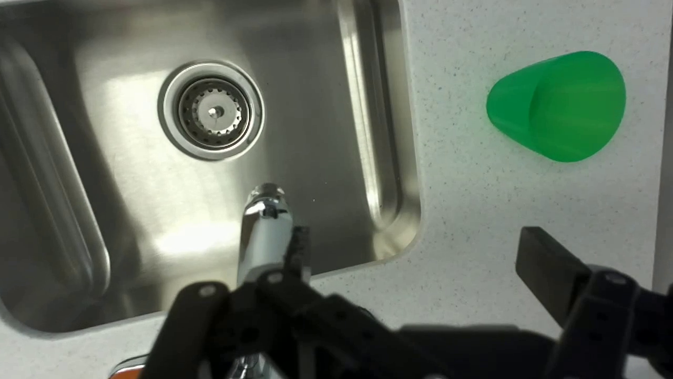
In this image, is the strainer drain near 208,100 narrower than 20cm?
yes
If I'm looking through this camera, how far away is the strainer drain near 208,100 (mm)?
469
